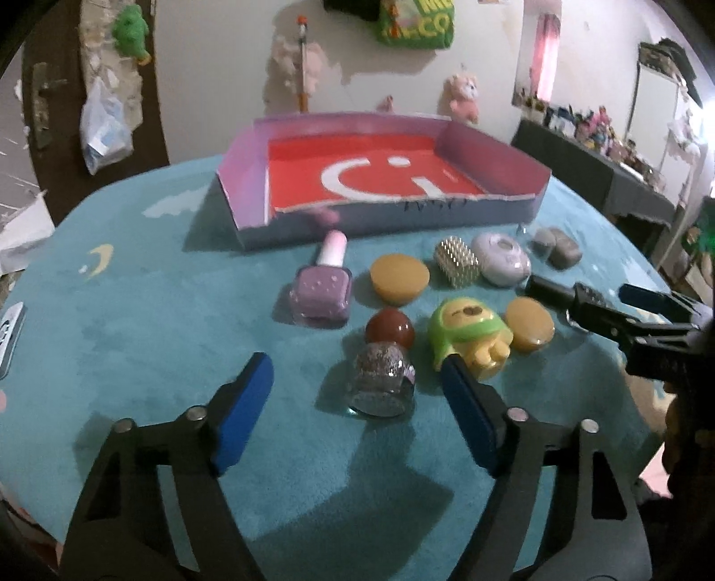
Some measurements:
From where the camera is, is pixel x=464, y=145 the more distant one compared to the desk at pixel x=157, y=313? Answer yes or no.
yes
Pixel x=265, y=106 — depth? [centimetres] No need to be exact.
99 centimetres
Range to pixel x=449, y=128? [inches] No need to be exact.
15 inches
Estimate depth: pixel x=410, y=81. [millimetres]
987 millimetres
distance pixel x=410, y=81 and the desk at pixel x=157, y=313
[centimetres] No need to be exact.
132 centimetres
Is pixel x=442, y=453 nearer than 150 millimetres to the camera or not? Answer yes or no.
yes
